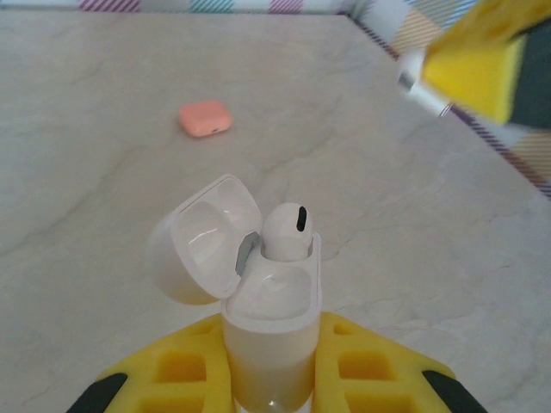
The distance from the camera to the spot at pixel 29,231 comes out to 272 mm.
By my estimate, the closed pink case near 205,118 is 390 mm from the camera.
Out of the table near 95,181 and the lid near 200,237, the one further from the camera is the table.
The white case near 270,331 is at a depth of 61 mm.
